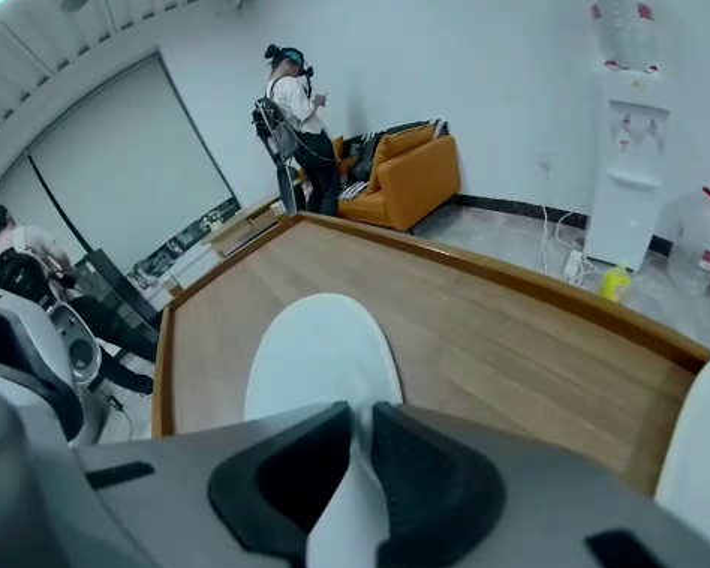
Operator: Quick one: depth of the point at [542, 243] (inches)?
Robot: 39.9
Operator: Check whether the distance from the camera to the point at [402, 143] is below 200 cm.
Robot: yes
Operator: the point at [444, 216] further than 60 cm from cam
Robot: yes
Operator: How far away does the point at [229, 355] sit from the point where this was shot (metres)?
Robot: 0.196
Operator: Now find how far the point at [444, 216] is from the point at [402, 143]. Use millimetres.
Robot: 659
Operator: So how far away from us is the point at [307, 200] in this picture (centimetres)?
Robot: 169.5
